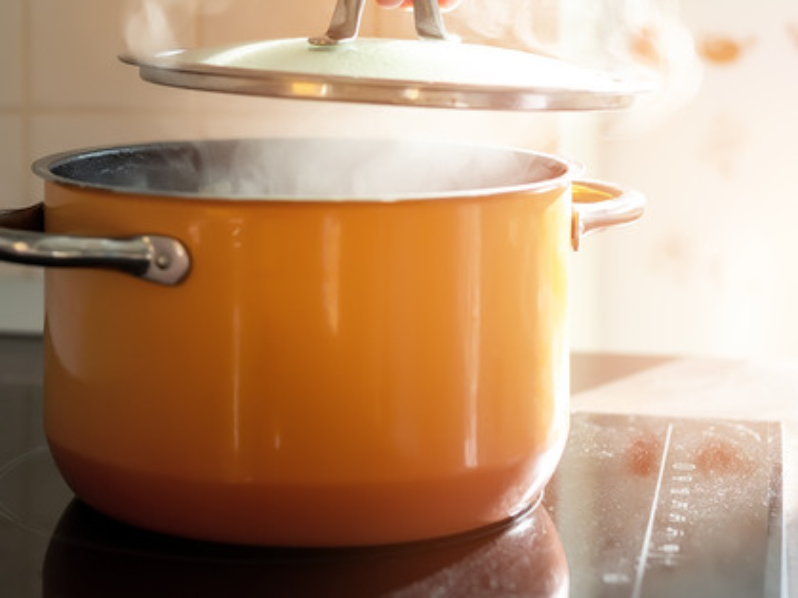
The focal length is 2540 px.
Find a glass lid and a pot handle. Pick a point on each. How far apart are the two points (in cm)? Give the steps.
Glass lid: at (389, 65), depth ~ 119.4 cm
Pot handle: at (58, 248), depth ~ 112.8 cm
Offset across the image ~ 17.4 cm
Depth offset = 119.4 - 112.8 = 6.6 cm
Total distance = sqrt(offset across the image**2 + depth offset**2) = sqrt(17.4**2 + 6.6**2) = 18.6 cm
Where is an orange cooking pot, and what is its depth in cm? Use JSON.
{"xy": [301, 334], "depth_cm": 114.4}
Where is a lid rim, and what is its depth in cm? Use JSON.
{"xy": [381, 88], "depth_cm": 117.5}
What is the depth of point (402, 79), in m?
1.175
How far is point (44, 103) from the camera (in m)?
1.749
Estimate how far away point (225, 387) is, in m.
1.151
